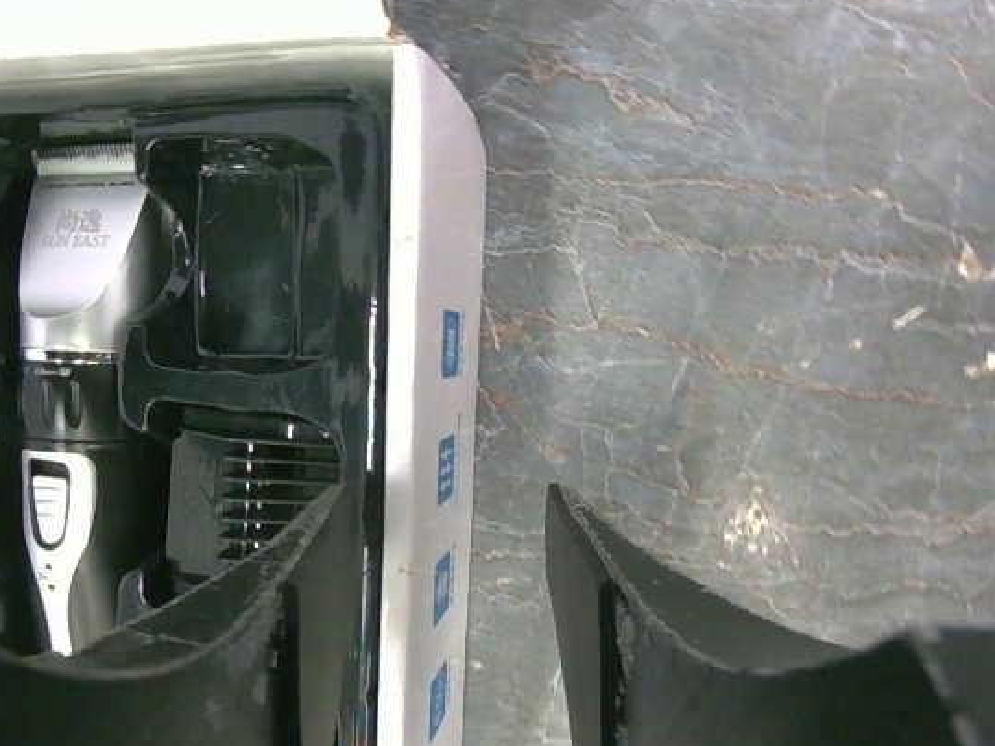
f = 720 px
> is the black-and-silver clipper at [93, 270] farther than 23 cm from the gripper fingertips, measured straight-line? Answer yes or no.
no
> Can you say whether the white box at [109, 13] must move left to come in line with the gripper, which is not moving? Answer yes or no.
no
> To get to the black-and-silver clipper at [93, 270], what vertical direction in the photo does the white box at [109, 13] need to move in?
down
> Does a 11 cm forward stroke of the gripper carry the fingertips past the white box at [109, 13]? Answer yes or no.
yes
